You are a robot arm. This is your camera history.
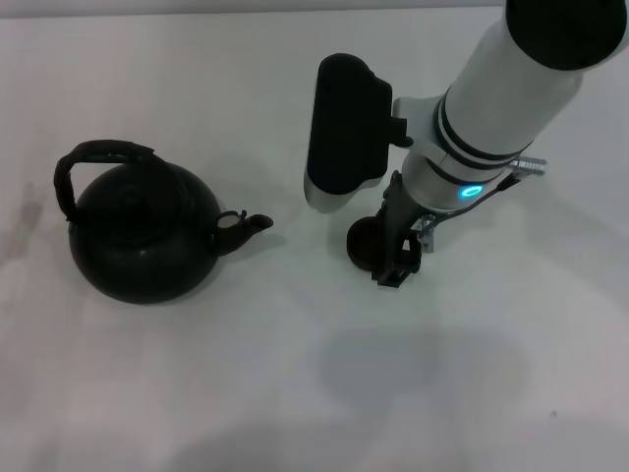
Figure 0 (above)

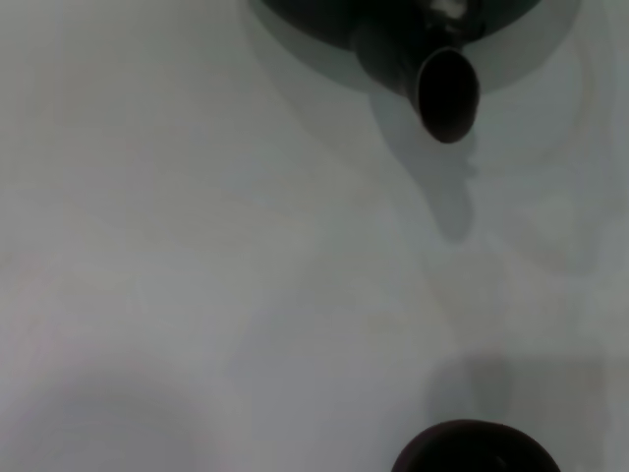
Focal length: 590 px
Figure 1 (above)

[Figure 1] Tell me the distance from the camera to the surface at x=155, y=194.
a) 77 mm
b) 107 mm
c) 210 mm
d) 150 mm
c

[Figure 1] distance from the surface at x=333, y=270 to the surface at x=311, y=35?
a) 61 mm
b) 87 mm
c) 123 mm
b

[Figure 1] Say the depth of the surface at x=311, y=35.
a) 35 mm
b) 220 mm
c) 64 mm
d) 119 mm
b

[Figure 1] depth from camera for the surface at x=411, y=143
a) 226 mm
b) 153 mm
a

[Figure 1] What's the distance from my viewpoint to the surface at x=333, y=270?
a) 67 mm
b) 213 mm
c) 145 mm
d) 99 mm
b

